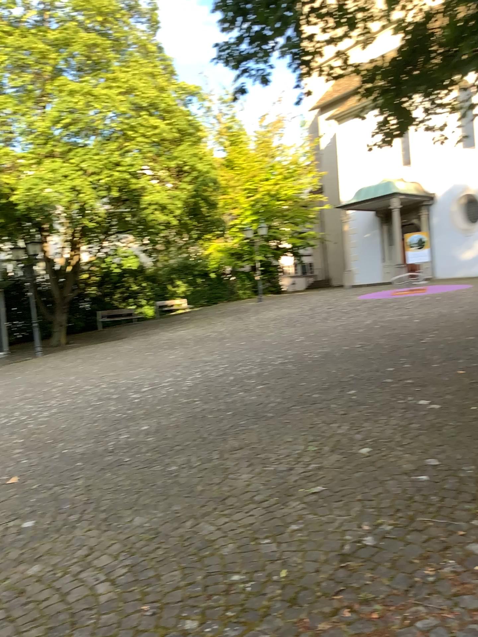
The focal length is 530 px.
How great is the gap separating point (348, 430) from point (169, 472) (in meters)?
1.50

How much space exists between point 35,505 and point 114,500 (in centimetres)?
61

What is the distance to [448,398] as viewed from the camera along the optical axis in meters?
4.92

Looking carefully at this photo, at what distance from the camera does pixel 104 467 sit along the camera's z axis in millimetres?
4289

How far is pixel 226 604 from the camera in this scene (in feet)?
7.32

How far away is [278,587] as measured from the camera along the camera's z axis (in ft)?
7.56

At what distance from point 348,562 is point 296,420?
2441mm

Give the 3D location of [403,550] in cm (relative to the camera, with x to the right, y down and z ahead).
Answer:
(77, 111, 245)

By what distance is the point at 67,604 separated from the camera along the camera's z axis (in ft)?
8.06

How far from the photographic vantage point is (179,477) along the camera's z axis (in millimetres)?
3850

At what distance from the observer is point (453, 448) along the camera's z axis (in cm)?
365

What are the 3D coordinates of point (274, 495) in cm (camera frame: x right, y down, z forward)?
(22, 115, 330)

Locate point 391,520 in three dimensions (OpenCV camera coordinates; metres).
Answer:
(0.79, 1.08, 2.75)

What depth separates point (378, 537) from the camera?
2594 millimetres

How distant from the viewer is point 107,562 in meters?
2.80
